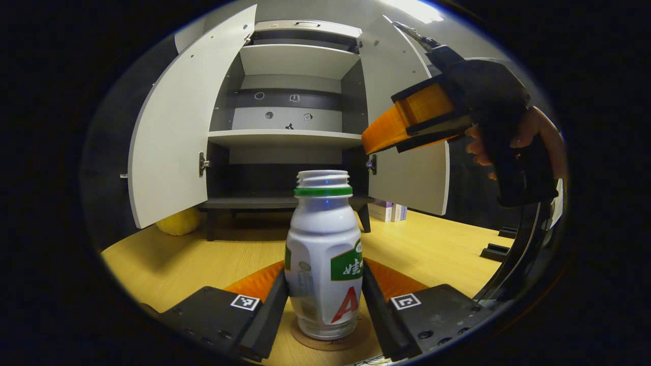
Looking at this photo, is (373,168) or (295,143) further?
(295,143)

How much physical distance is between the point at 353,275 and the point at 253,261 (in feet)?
1.042

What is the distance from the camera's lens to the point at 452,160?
86.7 cm

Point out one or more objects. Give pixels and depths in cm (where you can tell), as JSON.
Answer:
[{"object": "round coaster", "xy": [331, 339]}, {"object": "bottle", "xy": [324, 256], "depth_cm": 8.7}, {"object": "cabinet", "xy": [290, 127]}, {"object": "wooden tabletop", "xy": [213, 259], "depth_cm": 28.4}]

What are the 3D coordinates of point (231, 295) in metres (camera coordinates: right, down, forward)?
(-0.056, 0.074, 0.064)

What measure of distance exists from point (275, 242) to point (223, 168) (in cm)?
34.8

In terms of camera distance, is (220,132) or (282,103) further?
(282,103)

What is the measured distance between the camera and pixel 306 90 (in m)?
0.651

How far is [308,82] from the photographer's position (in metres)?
0.649

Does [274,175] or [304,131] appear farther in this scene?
[274,175]

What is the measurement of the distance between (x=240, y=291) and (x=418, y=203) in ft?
1.095

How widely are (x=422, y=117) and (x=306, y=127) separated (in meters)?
0.650

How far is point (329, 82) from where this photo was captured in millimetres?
677

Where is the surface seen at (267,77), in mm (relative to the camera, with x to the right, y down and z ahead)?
(-283, -609, 591)

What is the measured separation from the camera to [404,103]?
0.318ft

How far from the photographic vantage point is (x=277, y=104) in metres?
0.625

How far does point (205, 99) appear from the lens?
0.862ft

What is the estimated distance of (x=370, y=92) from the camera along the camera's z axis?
0.431 m
